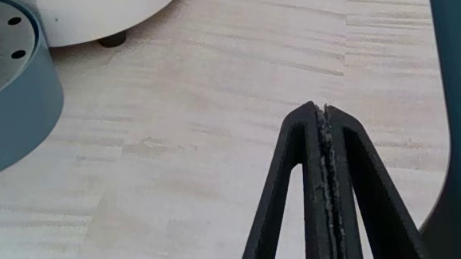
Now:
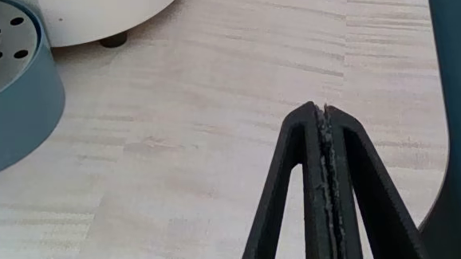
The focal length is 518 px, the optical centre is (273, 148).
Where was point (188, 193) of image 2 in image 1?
[187, 194]
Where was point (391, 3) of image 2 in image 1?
[392, 2]
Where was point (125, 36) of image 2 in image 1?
[124, 35]
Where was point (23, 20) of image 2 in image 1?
[21, 20]
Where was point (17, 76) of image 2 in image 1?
[15, 77]
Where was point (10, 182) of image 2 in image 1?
[8, 183]
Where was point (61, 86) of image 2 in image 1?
[59, 86]
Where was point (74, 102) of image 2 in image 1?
[72, 102]
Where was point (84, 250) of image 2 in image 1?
[81, 252]
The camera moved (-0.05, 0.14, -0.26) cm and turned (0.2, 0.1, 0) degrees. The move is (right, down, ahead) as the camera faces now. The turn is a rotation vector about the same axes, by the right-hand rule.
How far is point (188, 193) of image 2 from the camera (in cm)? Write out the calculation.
Same point in image 1: (187, 194)
Lens distortion: small
Corrected for the turn = (187, 194) rotated by (-0.2, -0.1, 0) degrees = (186, 196)
Parallax in y = 196 − 193 = 3 px, too small to triangulate
Depth ≈ 28.4 cm
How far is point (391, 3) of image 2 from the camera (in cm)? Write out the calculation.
Same point in image 1: (392, 2)
Lens distortion: small
Corrected for the turn = (392, 2) rotated by (-0.2, -0.1, 0) degrees = (391, 4)
Parallax in y = 4 − 3 = 1 px, too small to triangulate
Depth ≈ 39.5 cm
